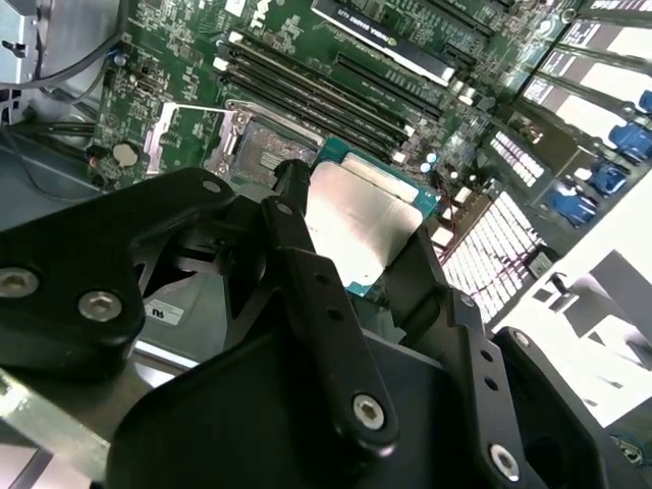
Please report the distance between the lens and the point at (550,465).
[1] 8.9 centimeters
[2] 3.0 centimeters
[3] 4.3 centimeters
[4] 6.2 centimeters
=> [1] 8.9 centimeters
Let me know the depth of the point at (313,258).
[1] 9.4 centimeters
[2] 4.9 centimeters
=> [1] 9.4 centimeters
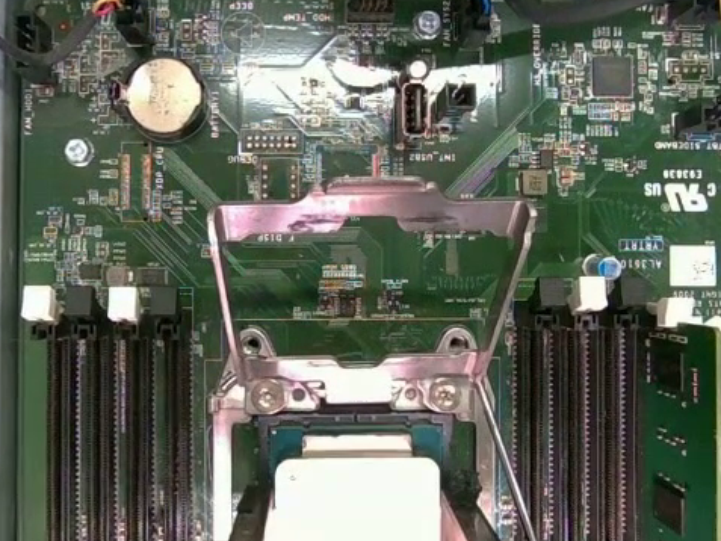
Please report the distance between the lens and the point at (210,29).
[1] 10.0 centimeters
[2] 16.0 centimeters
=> [2] 16.0 centimeters
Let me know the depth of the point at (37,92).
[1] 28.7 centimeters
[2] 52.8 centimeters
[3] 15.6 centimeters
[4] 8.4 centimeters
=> [3] 15.6 centimeters
